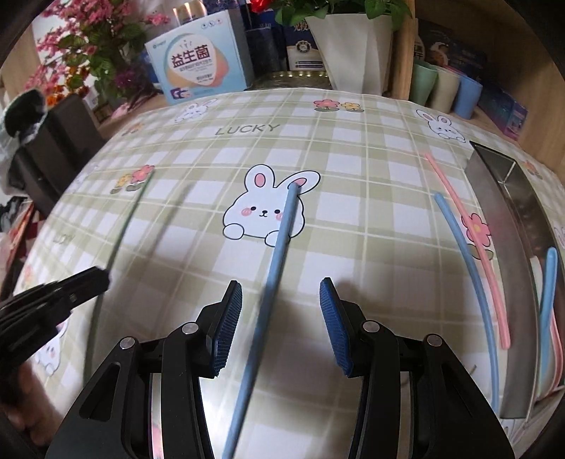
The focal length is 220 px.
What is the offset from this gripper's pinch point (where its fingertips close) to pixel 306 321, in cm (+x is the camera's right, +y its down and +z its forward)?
(1.6, 1.8, 0.1)

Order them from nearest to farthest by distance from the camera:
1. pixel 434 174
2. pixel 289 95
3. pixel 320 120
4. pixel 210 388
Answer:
pixel 210 388 < pixel 434 174 < pixel 320 120 < pixel 289 95

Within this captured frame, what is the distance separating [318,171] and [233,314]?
0.516 feet

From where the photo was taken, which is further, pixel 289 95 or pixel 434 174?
pixel 289 95

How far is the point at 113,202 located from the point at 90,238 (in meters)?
0.061

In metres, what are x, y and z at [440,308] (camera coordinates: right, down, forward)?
(0.114, 0.052, 0.116)

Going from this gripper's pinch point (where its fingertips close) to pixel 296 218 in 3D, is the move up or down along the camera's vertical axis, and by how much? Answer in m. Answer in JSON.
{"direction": "up", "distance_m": 0.050}

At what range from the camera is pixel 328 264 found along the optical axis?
0.492 ft

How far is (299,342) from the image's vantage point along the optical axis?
0.402 ft

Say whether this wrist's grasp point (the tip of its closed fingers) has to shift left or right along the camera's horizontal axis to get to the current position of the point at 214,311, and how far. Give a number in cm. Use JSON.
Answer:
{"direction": "left", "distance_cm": 3.0}

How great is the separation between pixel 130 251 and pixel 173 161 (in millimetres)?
139

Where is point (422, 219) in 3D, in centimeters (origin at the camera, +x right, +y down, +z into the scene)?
(12.4, -1.3, 15.9)

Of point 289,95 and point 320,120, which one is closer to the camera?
point 320,120

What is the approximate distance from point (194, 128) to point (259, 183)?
0.199 m

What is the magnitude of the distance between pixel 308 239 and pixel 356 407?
123 mm

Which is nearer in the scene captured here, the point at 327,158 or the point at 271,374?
the point at 271,374

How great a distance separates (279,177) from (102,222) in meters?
0.235

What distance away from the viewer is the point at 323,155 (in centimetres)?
21.9

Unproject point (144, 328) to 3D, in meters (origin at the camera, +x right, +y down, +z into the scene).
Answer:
(-0.105, 0.073, 0.136)

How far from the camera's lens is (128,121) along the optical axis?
571 millimetres

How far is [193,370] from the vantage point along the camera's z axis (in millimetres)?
62

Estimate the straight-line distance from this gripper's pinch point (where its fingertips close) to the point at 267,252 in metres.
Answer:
0.041

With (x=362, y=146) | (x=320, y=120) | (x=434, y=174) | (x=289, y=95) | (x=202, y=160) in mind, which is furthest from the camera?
(x=289, y=95)

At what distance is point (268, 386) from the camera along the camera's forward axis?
4.27 inches

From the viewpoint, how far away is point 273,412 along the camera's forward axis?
9.8 centimetres

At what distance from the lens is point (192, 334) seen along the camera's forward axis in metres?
0.072

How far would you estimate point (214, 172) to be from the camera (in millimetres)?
227
